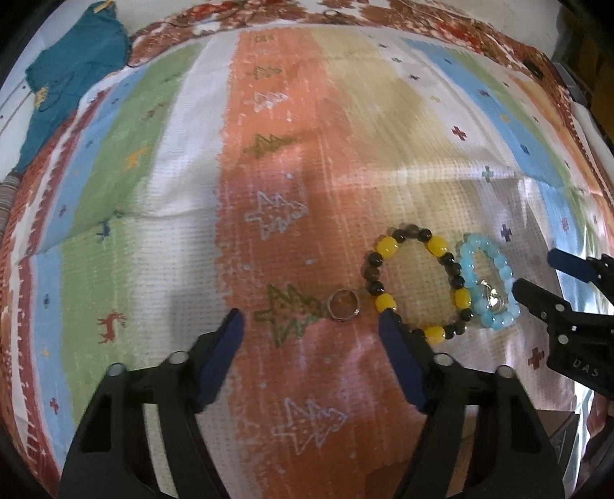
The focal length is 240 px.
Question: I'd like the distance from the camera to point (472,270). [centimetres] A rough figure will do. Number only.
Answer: 14

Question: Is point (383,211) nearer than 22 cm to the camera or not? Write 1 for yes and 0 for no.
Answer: 1

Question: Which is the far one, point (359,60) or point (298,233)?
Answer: point (359,60)

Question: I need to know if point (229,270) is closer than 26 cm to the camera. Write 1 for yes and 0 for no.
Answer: 1

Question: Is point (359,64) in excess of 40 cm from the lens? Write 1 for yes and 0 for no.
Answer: 0

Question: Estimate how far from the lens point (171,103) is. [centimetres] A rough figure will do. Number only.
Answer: 20

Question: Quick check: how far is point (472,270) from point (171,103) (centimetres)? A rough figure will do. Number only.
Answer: 34

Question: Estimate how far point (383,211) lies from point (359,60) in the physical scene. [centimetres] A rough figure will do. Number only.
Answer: 24

